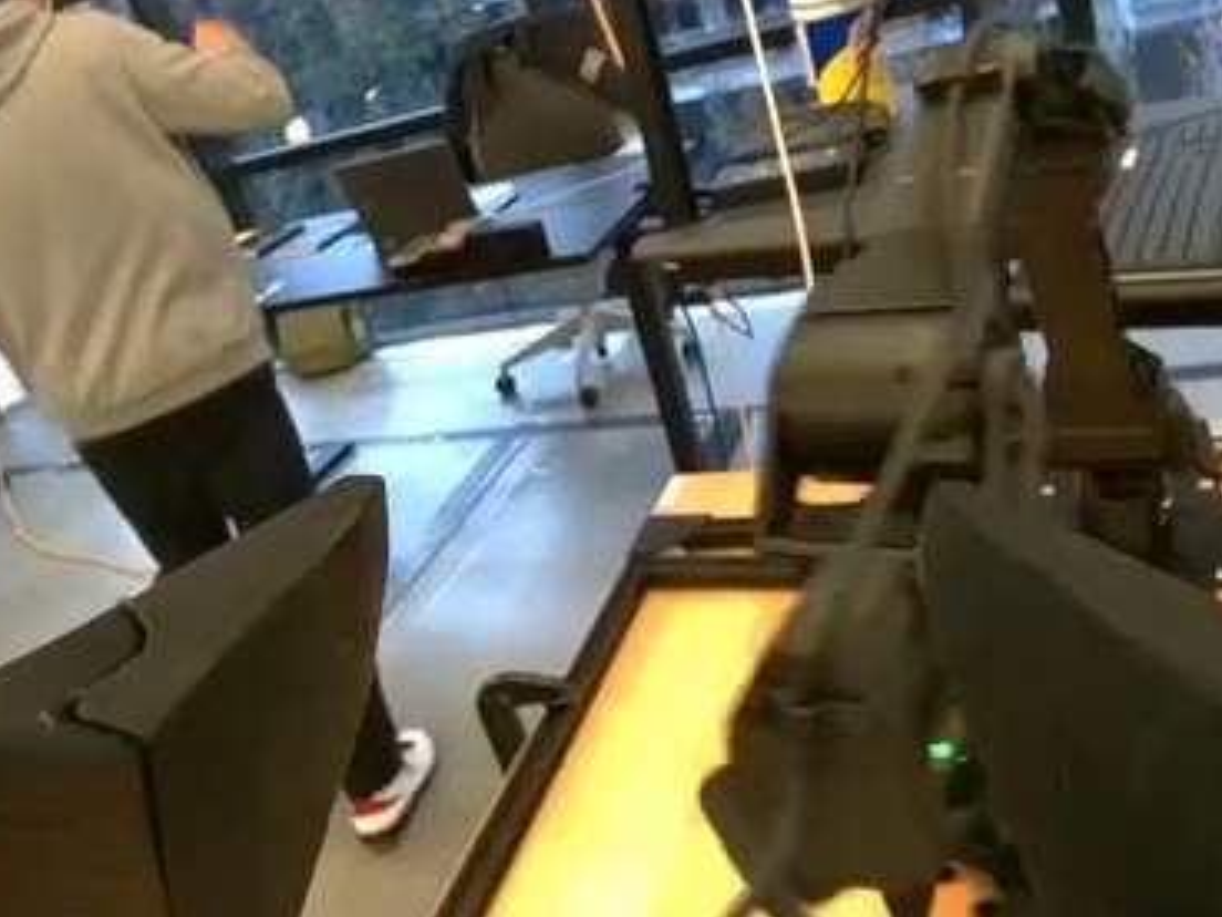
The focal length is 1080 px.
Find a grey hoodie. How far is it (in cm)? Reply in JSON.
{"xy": [58, 227], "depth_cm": 152.7}
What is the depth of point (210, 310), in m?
1.65
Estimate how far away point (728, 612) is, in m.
0.84
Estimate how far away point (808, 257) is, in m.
1.18
